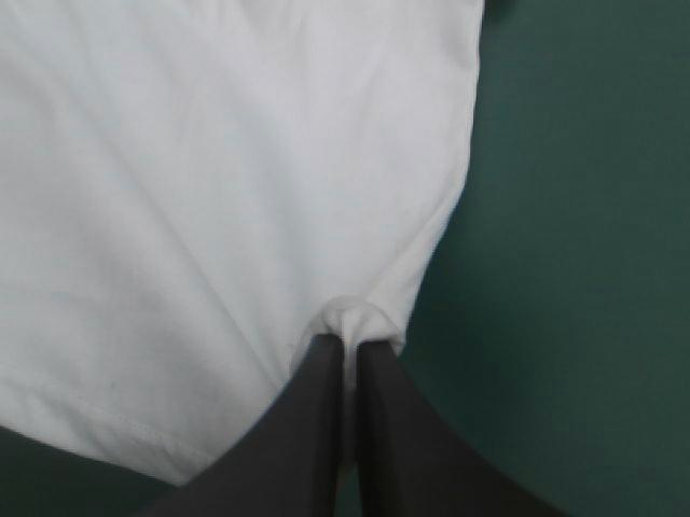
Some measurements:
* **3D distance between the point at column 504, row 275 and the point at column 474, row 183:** 1.8 inches
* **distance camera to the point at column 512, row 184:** 10.1 inches
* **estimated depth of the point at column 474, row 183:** 10.2 inches
